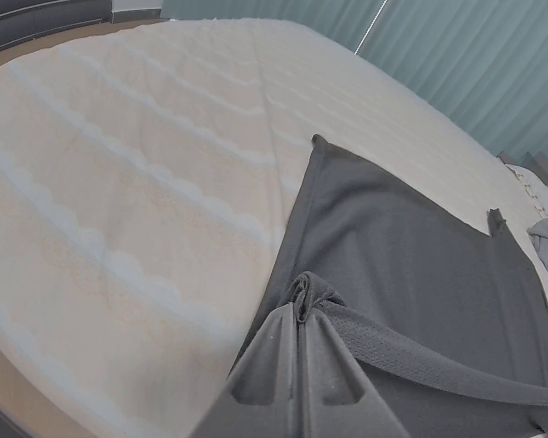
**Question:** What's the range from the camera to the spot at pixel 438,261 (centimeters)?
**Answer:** About 24.0 cm.

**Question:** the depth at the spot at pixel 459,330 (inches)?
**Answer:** About 7.7 in.

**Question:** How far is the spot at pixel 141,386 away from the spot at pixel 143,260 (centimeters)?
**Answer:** About 7.5 cm.

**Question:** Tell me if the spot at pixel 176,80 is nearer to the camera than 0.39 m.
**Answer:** Yes.

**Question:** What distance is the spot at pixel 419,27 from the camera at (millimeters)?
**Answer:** About 1017 mm.

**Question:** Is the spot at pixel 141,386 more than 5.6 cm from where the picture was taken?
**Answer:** Yes.

